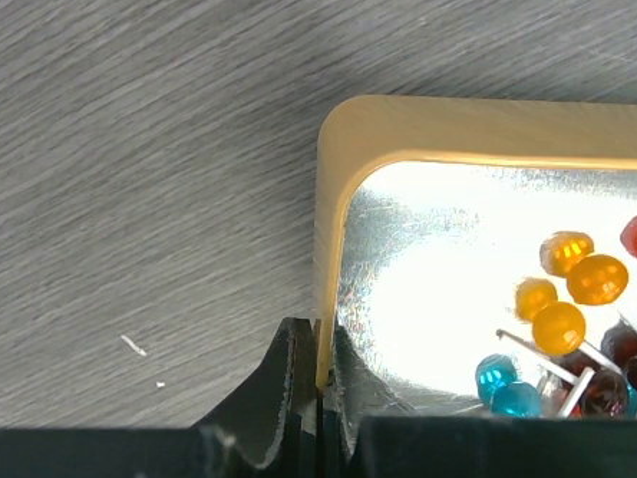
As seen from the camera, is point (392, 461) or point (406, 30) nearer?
point (392, 461)

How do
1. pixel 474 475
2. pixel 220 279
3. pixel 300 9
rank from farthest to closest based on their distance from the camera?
pixel 220 279, pixel 300 9, pixel 474 475

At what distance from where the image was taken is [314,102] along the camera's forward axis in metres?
0.176

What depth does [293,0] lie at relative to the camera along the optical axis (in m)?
0.169

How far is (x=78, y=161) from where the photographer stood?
0.602 feet

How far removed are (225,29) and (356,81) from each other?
0.042m

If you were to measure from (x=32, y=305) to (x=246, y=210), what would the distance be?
0.084 m

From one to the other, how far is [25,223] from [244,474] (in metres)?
0.176

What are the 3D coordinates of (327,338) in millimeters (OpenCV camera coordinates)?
(2, 20, 111)

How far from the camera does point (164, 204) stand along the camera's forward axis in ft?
0.613

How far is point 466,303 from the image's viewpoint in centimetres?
16.4

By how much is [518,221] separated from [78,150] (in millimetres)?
137

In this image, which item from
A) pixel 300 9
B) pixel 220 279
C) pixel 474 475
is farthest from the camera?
pixel 220 279

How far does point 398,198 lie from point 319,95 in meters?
0.045

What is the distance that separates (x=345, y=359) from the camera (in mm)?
111

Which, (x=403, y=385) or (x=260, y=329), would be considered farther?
(x=260, y=329)

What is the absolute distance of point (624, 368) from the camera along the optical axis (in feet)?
0.541

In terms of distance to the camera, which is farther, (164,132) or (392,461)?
(164,132)

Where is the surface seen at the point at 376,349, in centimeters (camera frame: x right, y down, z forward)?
(1.8, 3.3, 16.9)

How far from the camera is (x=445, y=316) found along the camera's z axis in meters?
0.166

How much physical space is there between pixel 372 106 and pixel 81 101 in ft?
0.318

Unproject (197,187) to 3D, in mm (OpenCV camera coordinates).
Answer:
(-39, -17, 185)

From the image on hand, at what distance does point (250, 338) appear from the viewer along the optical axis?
0.654 feet
